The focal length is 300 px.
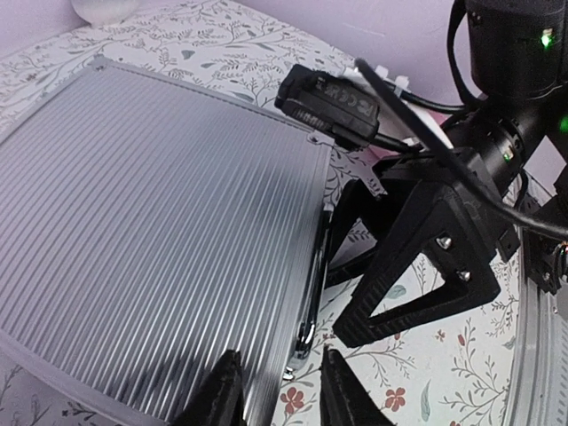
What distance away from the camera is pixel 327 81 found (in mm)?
136

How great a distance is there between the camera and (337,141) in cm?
15.9

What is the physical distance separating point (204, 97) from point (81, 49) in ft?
0.91

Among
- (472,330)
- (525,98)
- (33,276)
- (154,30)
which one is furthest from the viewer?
(154,30)

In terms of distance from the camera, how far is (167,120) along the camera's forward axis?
0.17 metres

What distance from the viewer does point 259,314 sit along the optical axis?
0.396 ft

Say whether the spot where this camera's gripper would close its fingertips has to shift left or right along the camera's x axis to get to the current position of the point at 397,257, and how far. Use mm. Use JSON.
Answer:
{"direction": "right", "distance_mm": 47}

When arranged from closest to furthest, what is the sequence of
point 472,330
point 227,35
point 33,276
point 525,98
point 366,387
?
point 33,276
point 525,98
point 366,387
point 472,330
point 227,35

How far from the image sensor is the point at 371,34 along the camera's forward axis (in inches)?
20.19

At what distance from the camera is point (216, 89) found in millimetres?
316

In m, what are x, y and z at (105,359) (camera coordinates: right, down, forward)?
(-0.065, 0.056, 0.089)

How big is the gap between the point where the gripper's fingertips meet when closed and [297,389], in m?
0.09

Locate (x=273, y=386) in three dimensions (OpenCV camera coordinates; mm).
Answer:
(-3, 69, 103)

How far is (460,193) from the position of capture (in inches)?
4.14

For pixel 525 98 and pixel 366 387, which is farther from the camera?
pixel 366 387

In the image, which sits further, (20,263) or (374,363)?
(374,363)

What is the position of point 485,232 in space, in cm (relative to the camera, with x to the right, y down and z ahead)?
(8.6, 1.0, 10.8)

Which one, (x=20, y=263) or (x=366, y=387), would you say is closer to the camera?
(x=20, y=263)

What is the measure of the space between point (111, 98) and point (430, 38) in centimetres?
54.5

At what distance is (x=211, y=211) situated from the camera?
0.14m

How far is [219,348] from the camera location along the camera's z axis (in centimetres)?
10.7

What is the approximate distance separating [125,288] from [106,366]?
33 mm

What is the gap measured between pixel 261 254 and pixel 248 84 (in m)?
0.26

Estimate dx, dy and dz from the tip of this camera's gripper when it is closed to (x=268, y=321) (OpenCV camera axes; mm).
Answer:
(-6, -5, 26)

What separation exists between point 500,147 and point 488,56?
52mm

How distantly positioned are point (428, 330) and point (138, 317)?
0.21 meters

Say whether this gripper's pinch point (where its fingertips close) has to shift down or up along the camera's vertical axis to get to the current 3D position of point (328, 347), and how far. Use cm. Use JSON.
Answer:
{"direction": "down", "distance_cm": 3.7}
